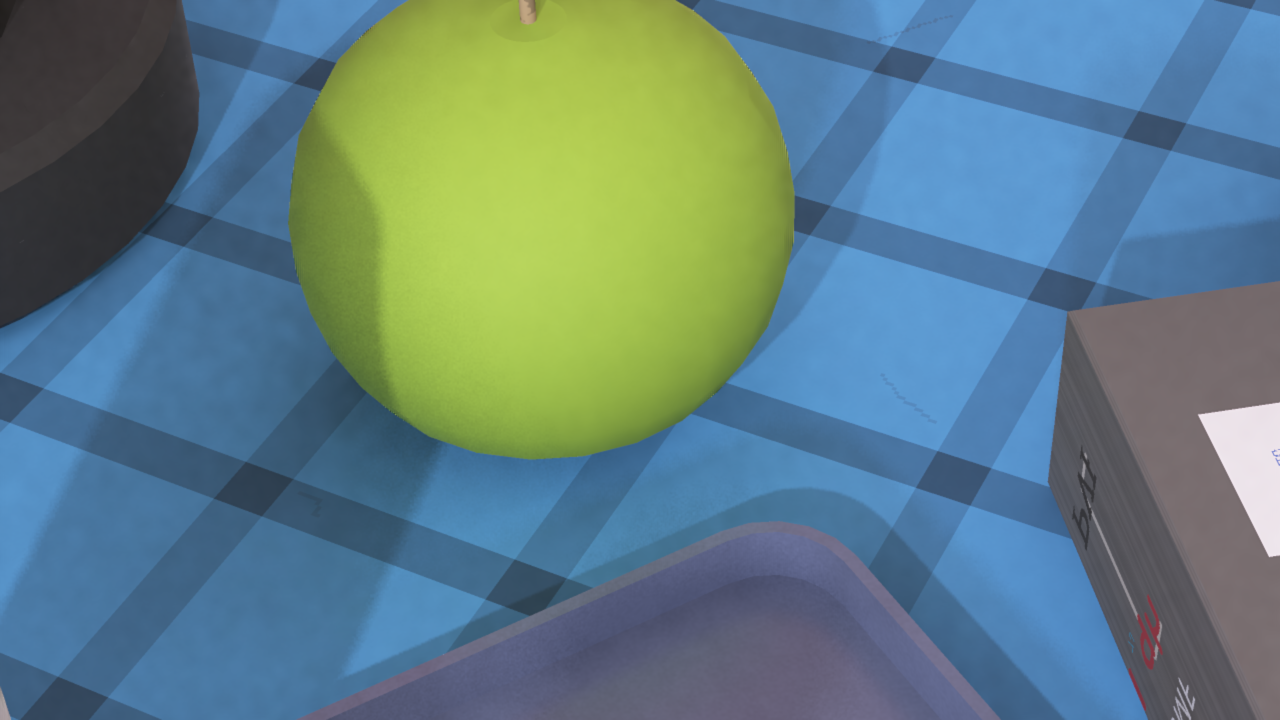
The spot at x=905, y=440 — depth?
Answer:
~40.9 cm
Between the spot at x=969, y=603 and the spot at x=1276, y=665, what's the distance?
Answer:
~6.9 cm
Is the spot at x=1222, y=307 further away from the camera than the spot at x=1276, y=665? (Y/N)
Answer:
Y
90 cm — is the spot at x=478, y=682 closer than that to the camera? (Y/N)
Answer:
Y
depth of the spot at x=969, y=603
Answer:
~38.2 cm
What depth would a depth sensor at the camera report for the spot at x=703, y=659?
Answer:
~37.1 cm
